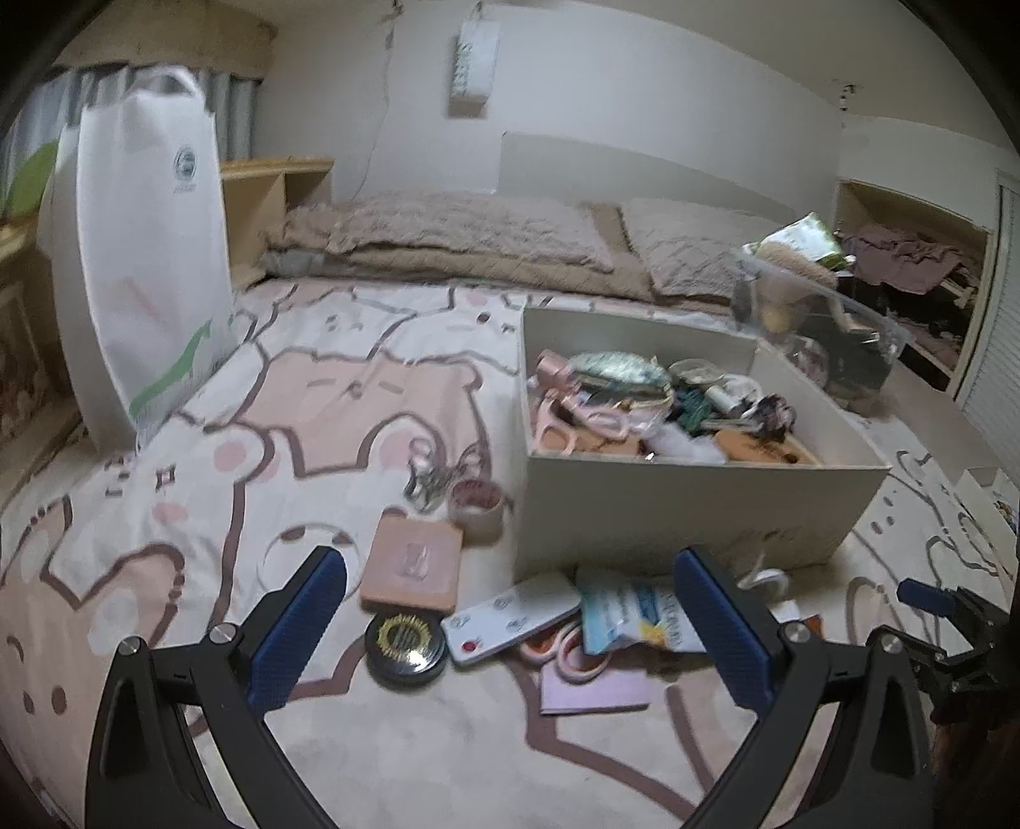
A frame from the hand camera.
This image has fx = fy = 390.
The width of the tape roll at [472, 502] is 0.04 meters.
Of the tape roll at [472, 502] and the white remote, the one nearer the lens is the white remote.
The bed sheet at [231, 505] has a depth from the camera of 0.27 meters.
